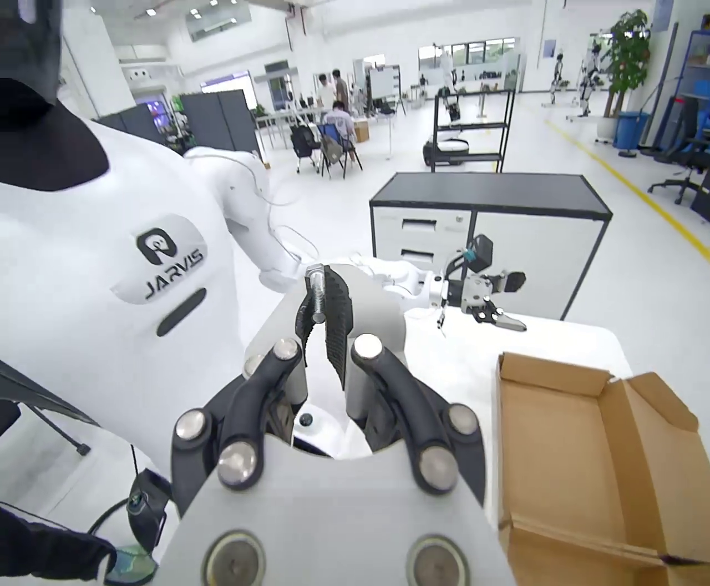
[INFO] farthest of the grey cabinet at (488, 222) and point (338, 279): the grey cabinet at (488, 222)
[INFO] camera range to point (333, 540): 48 millimetres
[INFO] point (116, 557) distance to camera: 837 millimetres
